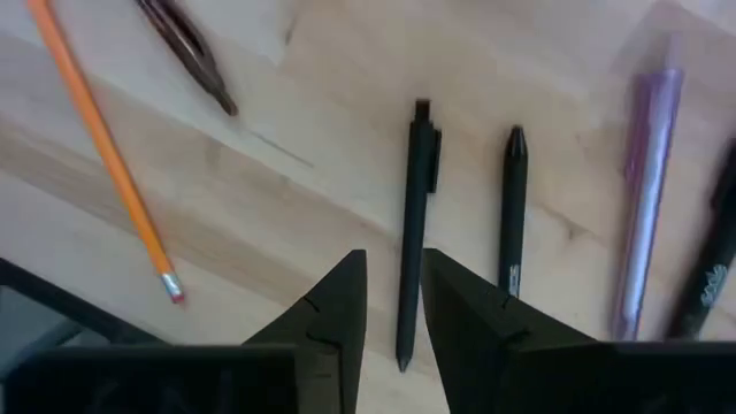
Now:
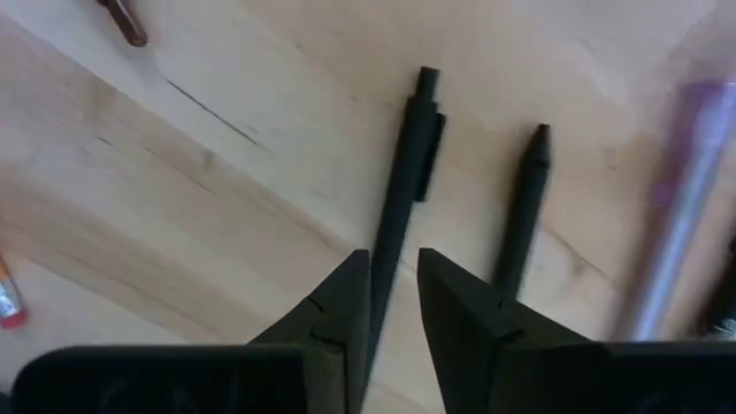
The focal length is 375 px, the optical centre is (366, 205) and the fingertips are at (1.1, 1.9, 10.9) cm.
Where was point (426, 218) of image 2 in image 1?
[438, 204]
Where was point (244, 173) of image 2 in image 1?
[308, 188]
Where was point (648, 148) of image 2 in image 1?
[615, 130]
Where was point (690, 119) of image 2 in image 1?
[645, 102]
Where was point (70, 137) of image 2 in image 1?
[199, 178]
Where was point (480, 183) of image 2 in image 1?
[475, 175]
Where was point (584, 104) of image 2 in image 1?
[552, 105]
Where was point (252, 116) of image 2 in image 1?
[308, 148]
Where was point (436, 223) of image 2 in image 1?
[447, 208]
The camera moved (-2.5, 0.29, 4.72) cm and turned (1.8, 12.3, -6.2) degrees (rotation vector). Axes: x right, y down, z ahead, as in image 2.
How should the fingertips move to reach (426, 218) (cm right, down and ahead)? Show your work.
Same point in image 1: (438, 204)
Lens distortion: small
Without the rotation = (438, 204) rotated by (-1.8, -12.3, 6.2) degrees = (356, 219)
Parallax in x = 356 - 426 = -70 px
Pixels from centre = 356 - 366 = -10 px
Depth = (focal length * move right - pixels from centre * move ahead) / parallax = (375 * (-2.5) - (-10) * 4.72) / (-70) = (-937.5 - (-47.2)) / (-70) = -890.3 / (-70) = 12.7 cm
Right of the camera = (x - centre x) * depth / focal length = (426 - 366) * 12.7 / 375 = 2.0 cm
Down from the camera = (y - centre y) * depth / focal length = (218 - 205) * 12.7 / 375 = 0.4 cm
From the fingertips = (right, down, depth) - fingertips = (2.0, 0.4, 12.7) - (1.1, 1.9, 10.9) = (0.9, -1.5, 1.8) cm
Between the fingers? no
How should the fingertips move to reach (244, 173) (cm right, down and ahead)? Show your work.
Same point in image 1: (308, 188)
Lens distortion: small
Without the rotation = (308, 188) rotated by (-1.8, -12.3, 6.2) degrees = (223, 188)
Parallax in x = 223 - 244 = -21 px
Pixels from centre = 223 - 366 = -143 px
Depth = (focal length * move right - pixels from centre * move ahead) / parallax = (375 * (-2.5) - (-143) * 4.72) / (-21) = (-937.5 - (-674.96)) / (-21) = -262.54 / (-21) = 12.5 cm
Right of the camera = (x - centre x) * depth / focal length = (244 - 366) * 12.5 / 375 = -4.1 cm
Down from the camera = (y - centre y) * depth / focal length = (173 - 205) * 12.5 / 375 = -1.1 cm
From the fingertips = (right, down, depth) - fingertips = (-4.1, -1.1, 12.5) - (1.1, 1.9, 10.9) = (-5.2, -3.0, 1.6) cm
Between the fingers? no
